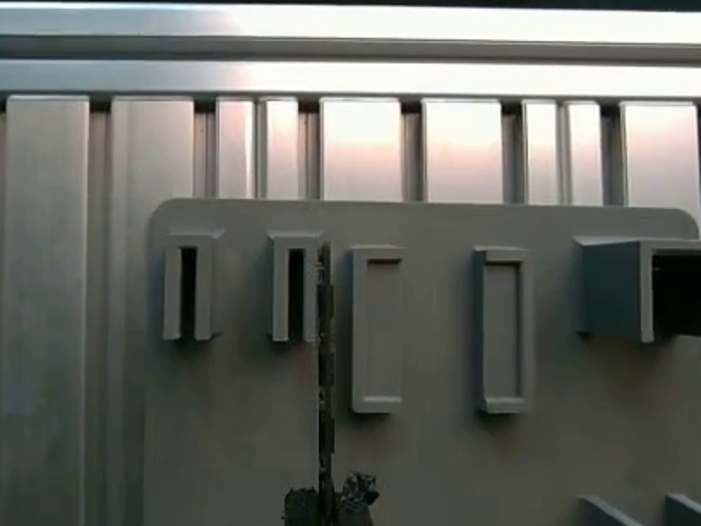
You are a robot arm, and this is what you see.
<question>How distant is the point at (593, 38) from the grey fixture plate seen at (436, 463)? A rough figure will do.</question>
<answer>17 cm</answer>
<question>Tell me how far into the scene the grey fixture plate seen at (436, 463) sits, measured from the camera. A rough figure will do.</question>
<answer>25 cm</answer>
<question>Let me know the depth of the point at (57, 64). A rough figure will do.</question>
<answer>24 cm</answer>
<question>Estimate how far from the lens the point at (69, 264) is. A rough figure will do.</question>
<answer>24 cm</answer>
<question>How far off is the point at (422, 132) from whoever took this picture? A rough figure will do.</question>
<answer>26 cm</answer>
<question>Find the depth of the point at (199, 513). A rough figure will do.</question>
<answer>24 cm</answer>
<question>What's the depth to the point at (513, 69)? A rough figure will do.</question>
<answer>27 cm</answer>
